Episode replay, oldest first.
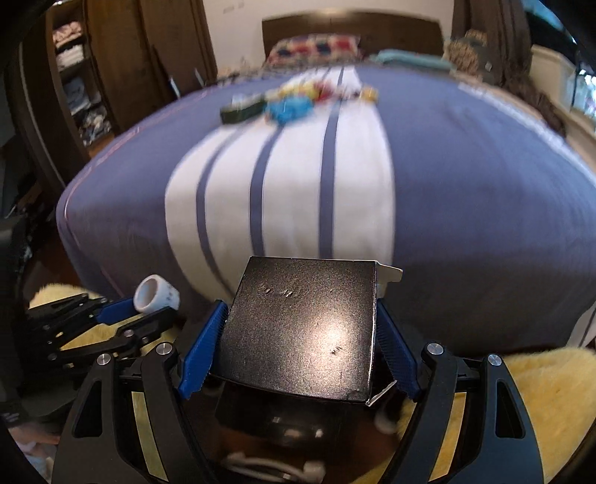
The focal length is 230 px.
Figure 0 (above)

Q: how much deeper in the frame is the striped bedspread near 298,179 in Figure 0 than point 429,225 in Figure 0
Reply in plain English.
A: Estimated 2.2 centimeters.
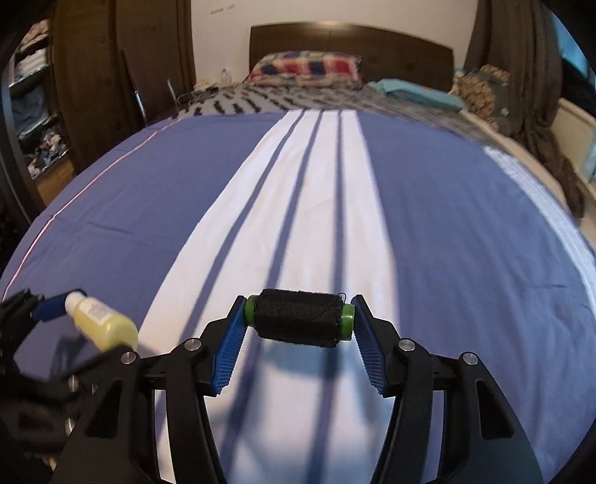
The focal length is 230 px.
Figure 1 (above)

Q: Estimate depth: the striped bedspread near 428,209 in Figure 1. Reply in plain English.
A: That's 24.9 centimeters.
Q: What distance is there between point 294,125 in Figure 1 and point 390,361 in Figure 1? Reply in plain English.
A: approx 52.2 centimeters
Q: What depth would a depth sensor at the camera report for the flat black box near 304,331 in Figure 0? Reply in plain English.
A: 9.2 centimeters from the camera.
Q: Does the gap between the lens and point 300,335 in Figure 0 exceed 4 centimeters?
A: yep
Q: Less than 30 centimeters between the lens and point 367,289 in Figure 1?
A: yep
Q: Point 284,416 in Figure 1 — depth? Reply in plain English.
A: Roughly 10.9 centimeters from the viewpoint.
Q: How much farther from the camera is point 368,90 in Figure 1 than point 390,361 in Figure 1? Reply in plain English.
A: About 95.8 centimeters further away.
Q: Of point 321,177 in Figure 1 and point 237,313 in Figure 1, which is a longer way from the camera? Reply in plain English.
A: Point 321,177 in Figure 1 is farther.
